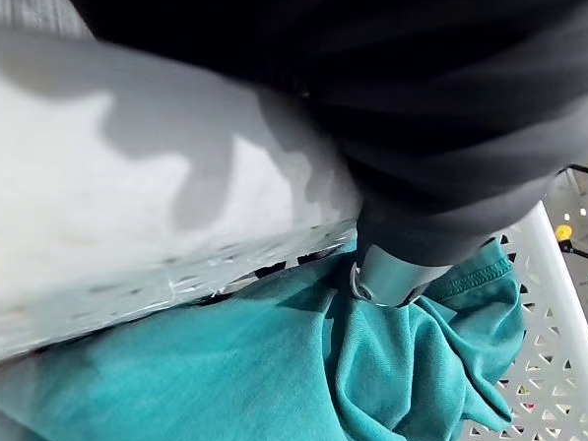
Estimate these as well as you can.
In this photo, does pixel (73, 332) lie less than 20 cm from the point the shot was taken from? yes
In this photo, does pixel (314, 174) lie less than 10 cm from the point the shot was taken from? yes
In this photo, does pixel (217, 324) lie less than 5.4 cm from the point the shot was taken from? no
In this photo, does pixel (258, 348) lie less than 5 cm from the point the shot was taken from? no
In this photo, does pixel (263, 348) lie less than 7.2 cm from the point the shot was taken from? no
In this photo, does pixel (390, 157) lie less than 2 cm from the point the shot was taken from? no
